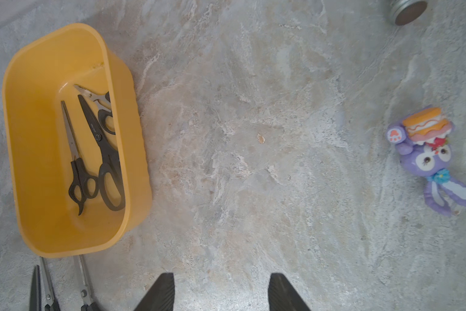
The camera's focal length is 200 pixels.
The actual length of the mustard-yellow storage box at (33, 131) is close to 25 cm.
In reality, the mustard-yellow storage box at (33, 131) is 17 cm wide.
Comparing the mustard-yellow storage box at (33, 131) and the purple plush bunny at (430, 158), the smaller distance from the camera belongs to the purple plush bunny.
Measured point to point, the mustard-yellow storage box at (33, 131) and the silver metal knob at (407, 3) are 46 cm apart.
